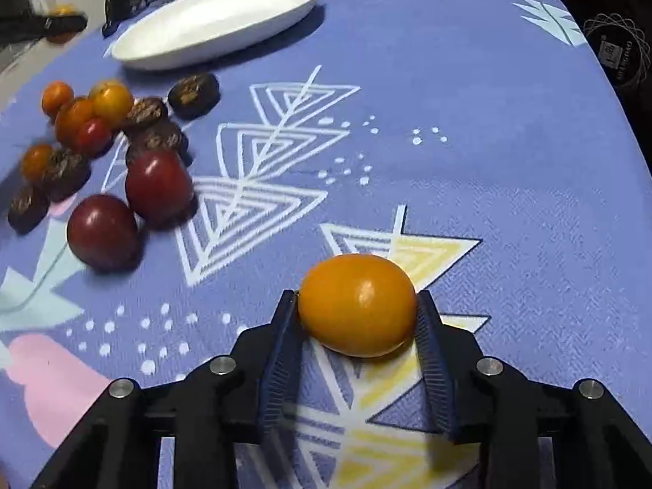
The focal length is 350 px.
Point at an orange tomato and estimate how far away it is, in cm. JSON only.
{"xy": [357, 303], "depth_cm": 10.3}
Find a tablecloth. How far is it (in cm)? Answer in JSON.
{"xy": [470, 109], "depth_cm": 20.4}
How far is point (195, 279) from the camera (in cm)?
14.2
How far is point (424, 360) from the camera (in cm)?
10.1
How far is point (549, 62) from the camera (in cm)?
23.6
